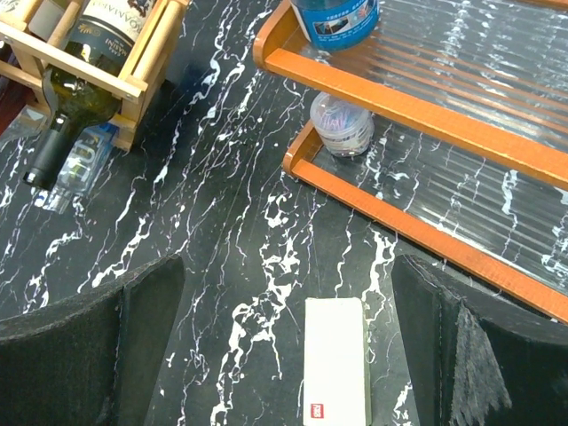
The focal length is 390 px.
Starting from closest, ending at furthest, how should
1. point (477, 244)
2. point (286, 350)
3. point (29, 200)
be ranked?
point (477, 244)
point (286, 350)
point (29, 200)

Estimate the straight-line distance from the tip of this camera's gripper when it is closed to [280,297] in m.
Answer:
0.279

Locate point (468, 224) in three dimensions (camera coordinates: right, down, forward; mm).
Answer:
(184, 11, 372)

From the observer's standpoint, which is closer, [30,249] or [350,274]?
[350,274]

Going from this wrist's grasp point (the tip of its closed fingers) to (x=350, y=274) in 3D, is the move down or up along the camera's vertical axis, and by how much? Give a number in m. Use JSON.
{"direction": "down", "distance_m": 0.045}

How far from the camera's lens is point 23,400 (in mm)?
65

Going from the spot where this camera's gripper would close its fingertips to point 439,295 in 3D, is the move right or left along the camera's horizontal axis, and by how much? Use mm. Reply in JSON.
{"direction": "right", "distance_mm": 39}

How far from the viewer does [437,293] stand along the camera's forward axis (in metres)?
0.101

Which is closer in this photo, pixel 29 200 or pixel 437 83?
pixel 437 83

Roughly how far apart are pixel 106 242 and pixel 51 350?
50.4 cm

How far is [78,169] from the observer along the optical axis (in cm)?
50.0

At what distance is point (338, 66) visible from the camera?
30.2 cm

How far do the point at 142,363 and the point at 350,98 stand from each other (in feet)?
0.777

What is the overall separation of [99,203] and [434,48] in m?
0.483

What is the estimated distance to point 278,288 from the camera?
16.66 inches

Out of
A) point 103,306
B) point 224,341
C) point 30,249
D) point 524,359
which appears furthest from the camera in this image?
point 30,249

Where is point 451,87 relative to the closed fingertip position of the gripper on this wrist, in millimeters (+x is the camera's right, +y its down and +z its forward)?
(118, -109, 119)

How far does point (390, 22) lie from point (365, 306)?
25.9cm

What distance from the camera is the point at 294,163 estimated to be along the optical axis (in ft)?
1.424

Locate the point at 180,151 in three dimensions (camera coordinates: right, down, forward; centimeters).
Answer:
(-14.3, -8.6, 54.6)

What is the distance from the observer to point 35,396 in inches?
2.66

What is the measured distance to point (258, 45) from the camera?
1.038 feet

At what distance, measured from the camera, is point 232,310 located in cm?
43.4

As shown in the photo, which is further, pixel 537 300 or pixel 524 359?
pixel 537 300

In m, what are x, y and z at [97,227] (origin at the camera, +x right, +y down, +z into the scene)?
(-0.260, 0.021, 0.552)

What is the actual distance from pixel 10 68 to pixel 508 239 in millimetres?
545

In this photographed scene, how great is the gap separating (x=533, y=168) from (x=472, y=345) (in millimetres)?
187
